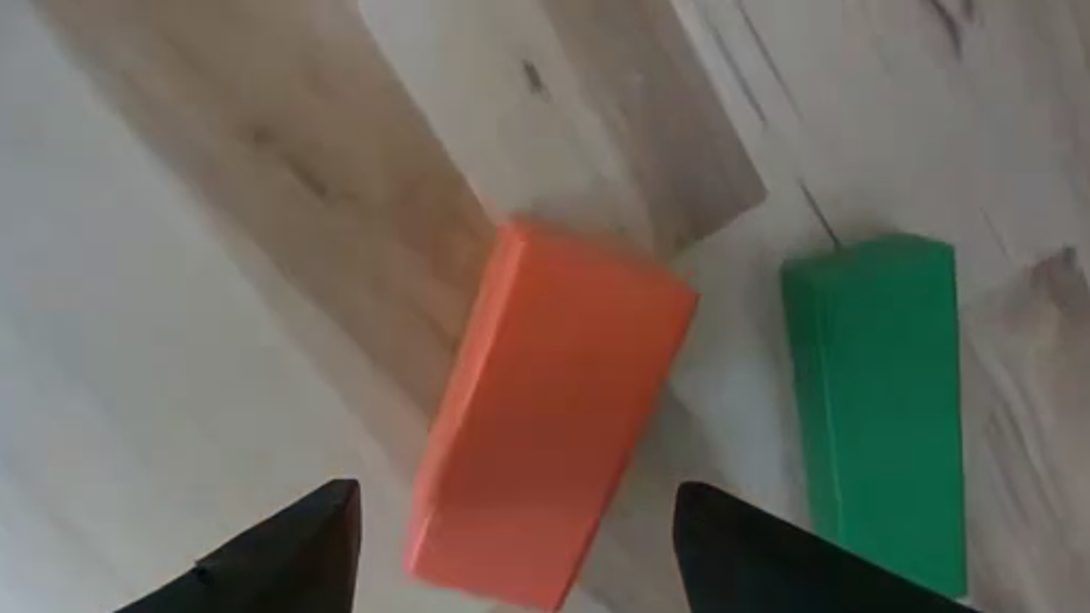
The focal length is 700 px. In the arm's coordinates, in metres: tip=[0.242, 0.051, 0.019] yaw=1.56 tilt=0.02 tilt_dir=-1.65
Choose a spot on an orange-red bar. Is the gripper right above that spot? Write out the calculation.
Orange-red bar: pixel (551, 411)
Spot straight below the gripper: (528, 491)
Gap right in the picture ≈ 0.004 m
Gap up in the picture ≈ 0.015 m
Picture right, in the arm's axes = (cos(yaw), sin(yaw)) = (cos(1.56), sin(1.56)) = (0.011, 1.000)
Picture up, in the arm's axes = (-sin(yaw), cos(yaw)) = (-1.000, 0.011)
Move = gap right × picture right + gap up × picture up = 0.004 × (0.011, 1.000) + 0.015 × (-1.000, 0.011) = (-0.015, 0.004) m
Target = tip + move = (0.242, 0.051) + (-0.015, 0.004) = (0.227, 0.055) m
Length of the move = √((-0.015)² + 0.004²) = 0.016 m
Lined up (within 0.02 m)? 0.016 < 0.02, so yes
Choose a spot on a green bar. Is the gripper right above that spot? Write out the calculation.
Green bar: pixel (883, 411)
Spot straight below the gripper: (528, 491)
Gap right in the picture ≈ 0.067 m
Gap up in the picture ≈ 0.009 m
Picture right, in the arm's axes = (cos(yaw), sin(yaw)) = (cos(1.56), sin(1.56)) = (0.011, 1.000)
Picture up, in the arm's axes = (-sin(yaw), cos(yaw)) = (-1.000, 0.011)
Move = gap right × picture right + gap up × picture up = 0.067 × (0.011, 1.000) + 0.009 × (-1.000, 0.011) = (-0.008, 0.067) m
Target = tip + move = (0.242, 0.051) + (-0.008, 0.067) = (0.234, 0.118) m
Length of the move = √((-0.008)² + 0.067²) = 0.067 m
Lined up (within 0.02 m)? 0.067 ≥ 0.02, so no
